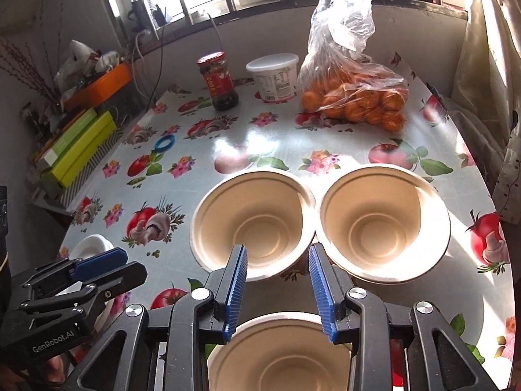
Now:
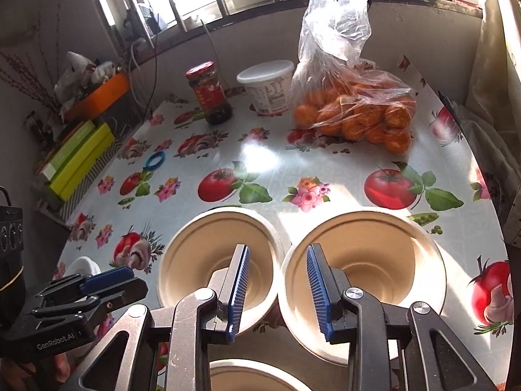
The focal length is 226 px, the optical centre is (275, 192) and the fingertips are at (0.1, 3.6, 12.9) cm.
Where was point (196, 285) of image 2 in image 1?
[224, 244]
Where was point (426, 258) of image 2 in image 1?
[430, 204]
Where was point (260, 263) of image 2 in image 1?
[286, 217]
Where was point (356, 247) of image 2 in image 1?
[368, 200]
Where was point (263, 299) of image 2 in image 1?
[293, 248]
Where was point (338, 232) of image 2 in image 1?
[352, 186]
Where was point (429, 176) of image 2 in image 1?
[422, 150]
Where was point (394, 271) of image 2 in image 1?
[403, 219]
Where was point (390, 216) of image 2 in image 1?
[397, 170]
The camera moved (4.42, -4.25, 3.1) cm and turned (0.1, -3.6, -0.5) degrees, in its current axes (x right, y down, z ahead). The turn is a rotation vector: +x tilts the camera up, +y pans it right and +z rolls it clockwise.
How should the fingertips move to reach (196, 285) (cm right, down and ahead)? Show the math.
In image 1: (224, 244)
Lens distortion: too large to triangulate
Depth by eye ≈ 22.0 cm
Right of the camera ≈ -8.7 cm
Down from the camera ≈ 10.1 cm
From the fingertips = (right, down, depth) - fingertips = (-8.7, 10.1, 22.0) - (0.1, 3.6, 12.9) = (-8.8, 6.5, 9.1) cm
If I closed now, would that point be between the fingertips? no
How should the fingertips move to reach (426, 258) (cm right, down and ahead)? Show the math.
In image 1: (430, 204)
Lens distortion: too large to triangulate
Depth by eye ≈ 14.9 cm
Right of the camera ≈ 12.3 cm
Down from the camera ≈ 5.4 cm
From the fingertips = (right, down, depth) - fingertips = (12.3, 5.4, 14.9) - (0.1, 3.6, 12.9) = (12.2, 1.8, 2.0) cm
If I closed now, would that point be between the fingertips? no
